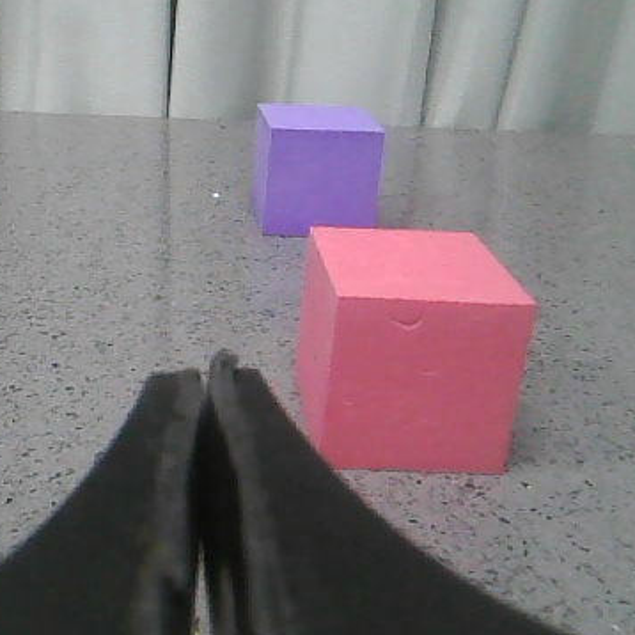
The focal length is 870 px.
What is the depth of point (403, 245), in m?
0.30
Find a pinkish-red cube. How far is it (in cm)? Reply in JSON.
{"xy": [415, 329], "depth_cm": 25.9}
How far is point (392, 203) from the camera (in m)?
0.54
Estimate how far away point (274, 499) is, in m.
0.08
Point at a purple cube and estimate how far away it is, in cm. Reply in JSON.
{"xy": [316, 151], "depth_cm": 45.5}
